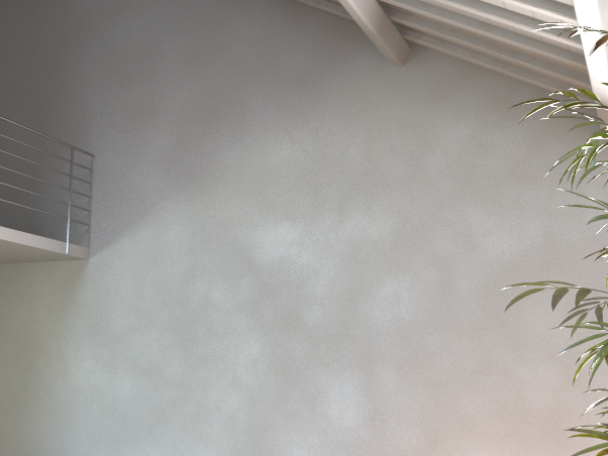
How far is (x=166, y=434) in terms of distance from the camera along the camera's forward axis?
8.23 m

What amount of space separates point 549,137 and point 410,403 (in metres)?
2.49

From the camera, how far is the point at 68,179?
910cm

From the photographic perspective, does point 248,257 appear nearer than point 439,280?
No

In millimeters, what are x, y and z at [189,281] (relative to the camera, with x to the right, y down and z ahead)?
(-1073, 508, 8401)

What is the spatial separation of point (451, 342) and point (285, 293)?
1.58 meters

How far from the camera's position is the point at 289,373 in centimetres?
788

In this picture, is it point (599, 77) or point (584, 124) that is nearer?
point (584, 124)

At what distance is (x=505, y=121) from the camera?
7.55 m

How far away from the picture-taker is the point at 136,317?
8.55m

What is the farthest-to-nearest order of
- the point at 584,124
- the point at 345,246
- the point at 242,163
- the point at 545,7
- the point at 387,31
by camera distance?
the point at 242,163 > the point at 345,246 > the point at 387,31 > the point at 545,7 > the point at 584,124

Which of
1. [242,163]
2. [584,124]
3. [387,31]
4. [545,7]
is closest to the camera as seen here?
[584,124]

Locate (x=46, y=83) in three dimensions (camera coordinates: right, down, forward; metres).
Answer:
(-2.67, -1.50, 9.41)

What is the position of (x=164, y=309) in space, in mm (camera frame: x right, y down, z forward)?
(-1318, 768, 8449)

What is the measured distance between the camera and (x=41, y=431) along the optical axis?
28.6ft

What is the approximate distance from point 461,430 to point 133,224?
3695 mm

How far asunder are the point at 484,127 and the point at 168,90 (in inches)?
124

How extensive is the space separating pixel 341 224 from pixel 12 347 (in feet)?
12.0

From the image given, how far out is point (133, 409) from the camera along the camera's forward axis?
27.5 feet

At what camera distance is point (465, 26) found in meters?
6.64

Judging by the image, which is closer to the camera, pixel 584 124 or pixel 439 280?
pixel 584 124

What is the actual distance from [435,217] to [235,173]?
1.97 m

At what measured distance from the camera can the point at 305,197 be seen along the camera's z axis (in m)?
8.11
